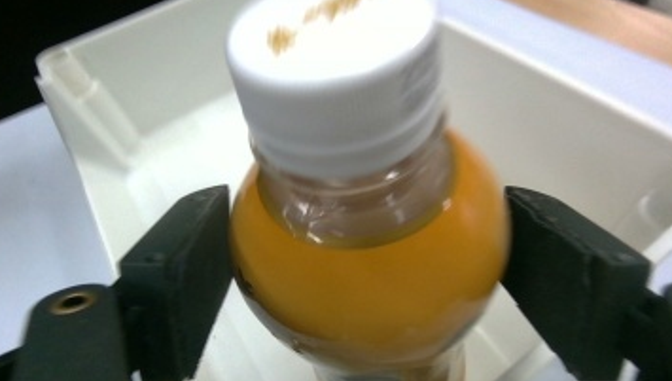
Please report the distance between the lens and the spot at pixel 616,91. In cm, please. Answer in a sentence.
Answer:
Looking through the camera, the spot at pixel 616,91 is about 27.9 centimetres away.
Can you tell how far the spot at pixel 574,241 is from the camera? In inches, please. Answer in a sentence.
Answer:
The distance between the lens and the spot at pixel 574,241 is 2.8 inches.
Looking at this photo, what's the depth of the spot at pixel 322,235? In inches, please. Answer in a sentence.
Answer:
Measured from the camera, the spot at pixel 322,235 is 2.5 inches away.
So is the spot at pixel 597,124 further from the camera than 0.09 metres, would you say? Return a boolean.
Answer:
True
